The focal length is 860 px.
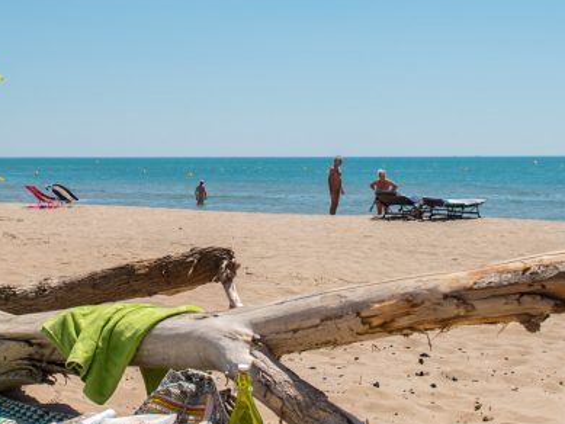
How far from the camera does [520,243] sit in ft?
52.4

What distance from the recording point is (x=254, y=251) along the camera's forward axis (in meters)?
13.5

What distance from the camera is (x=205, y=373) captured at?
4.42 meters

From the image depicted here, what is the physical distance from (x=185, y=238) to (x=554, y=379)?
401 inches

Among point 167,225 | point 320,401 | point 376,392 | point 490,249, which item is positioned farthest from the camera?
point 167,225

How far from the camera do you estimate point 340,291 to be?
4.31 meters

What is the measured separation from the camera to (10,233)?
15.7 m

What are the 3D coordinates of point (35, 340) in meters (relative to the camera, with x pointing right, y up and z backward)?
(-1.43, -0.75, -4.88)

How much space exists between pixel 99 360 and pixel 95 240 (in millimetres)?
10677

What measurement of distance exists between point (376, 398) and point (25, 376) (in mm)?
2249

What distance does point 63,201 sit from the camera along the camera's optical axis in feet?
88.2

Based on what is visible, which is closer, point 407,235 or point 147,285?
point 147,285

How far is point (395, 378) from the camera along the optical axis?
20.7 feet

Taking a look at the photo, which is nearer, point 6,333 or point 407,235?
point 6,333

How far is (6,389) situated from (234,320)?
5.55 ft

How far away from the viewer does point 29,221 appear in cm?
1899

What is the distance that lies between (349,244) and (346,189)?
40.4 meters

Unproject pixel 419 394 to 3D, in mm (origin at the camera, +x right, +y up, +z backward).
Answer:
(881, -1200, -5941)

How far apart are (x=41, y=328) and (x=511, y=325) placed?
17.4 feet

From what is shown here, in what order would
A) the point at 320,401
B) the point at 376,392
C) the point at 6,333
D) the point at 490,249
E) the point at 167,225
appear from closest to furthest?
the point at 320,401 → the point at 6,333 → the point at 376,392 → the point at 490,249 → the point at 167,225

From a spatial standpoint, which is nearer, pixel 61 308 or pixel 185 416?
pixel 185 416

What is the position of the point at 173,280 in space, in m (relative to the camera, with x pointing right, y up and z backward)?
(-0.77, -0.48, -5.96)

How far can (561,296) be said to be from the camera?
3.81 m
